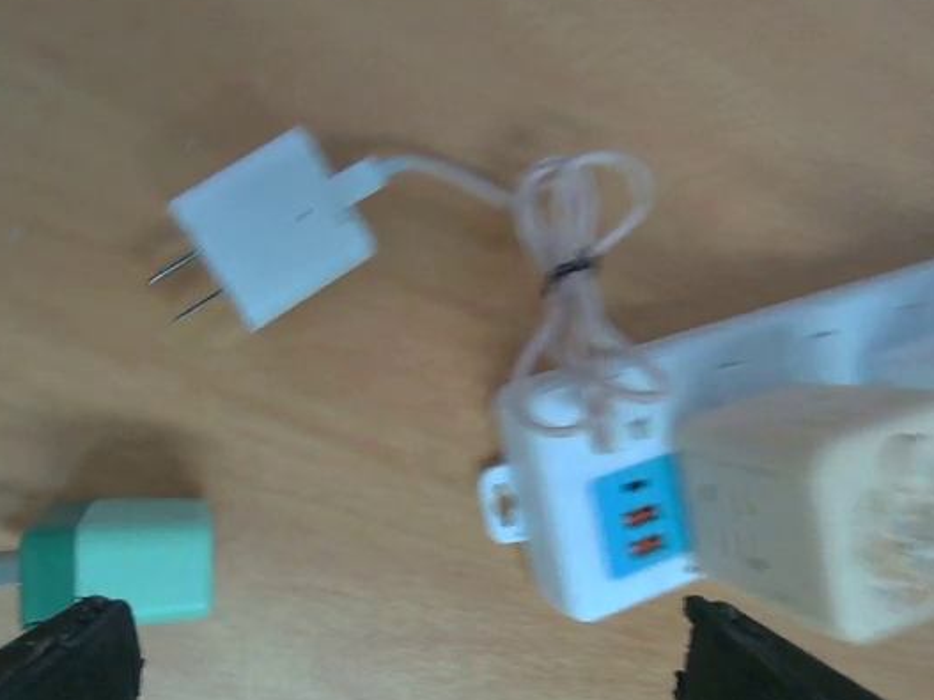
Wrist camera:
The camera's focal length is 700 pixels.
Operator: Rotate this picture by 180°. Which side is the plug at column 135, row 550 on relative to the white power strip at column 601, row 527, left or right?
1. left
2. right
Robot: 2.
Operator: If the image gets a direction arrow showing which way the beige cube adapter at column 828, row 497 must move to reach the gripper, does it point left or right?
1. left
2. right
Robot: 1.
Operator: Would shifting the white power strip at column 601, row 527 a little to the right in the picture bring it closer to the plug at column 135, row 550 there?
1. yes
2. no
Robot: 2.
